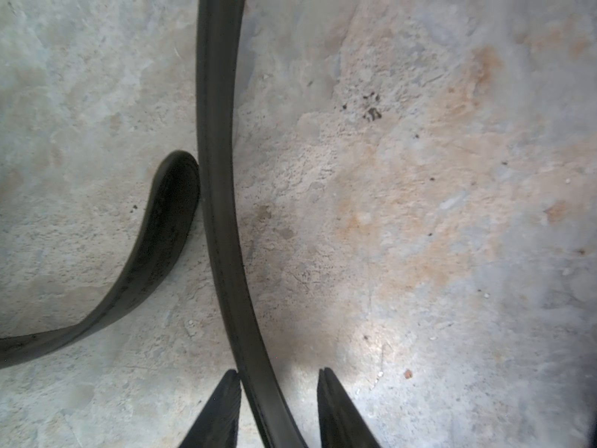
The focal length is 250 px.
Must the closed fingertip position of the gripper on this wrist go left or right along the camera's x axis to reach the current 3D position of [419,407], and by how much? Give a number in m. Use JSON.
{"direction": "right", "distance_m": 0.060}

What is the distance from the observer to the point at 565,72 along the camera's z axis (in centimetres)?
10.5

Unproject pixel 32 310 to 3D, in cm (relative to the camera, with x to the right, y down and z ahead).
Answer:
(-13.3, 4.0, 11.5)

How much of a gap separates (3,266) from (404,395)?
201mm

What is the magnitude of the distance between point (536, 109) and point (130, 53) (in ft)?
0.557

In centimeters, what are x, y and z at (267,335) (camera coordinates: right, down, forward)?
(-1.5, 4.8, 11.3)

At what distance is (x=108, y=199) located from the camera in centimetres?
11.2

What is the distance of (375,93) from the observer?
0.352 feet

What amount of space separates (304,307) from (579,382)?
0.119 metres

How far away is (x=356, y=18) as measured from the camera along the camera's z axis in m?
0.106

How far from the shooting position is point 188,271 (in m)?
0.113

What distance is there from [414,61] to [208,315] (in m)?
0.135

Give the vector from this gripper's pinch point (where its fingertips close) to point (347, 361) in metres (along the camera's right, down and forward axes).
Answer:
(0.028, 0.005, 0.020)

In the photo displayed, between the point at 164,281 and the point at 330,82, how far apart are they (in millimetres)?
111

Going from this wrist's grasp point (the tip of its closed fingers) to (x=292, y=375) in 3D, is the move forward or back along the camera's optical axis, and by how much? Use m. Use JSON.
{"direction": "forward", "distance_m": 0.020}

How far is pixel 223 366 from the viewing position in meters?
0.115

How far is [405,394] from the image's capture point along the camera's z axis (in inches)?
4.46

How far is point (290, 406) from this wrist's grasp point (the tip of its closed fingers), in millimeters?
34

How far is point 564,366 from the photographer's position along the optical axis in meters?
0.111

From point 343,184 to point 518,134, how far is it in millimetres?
71

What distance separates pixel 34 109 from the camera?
110mm

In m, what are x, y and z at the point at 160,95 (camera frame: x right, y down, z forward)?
(-0.062, -0.053, 0.109)
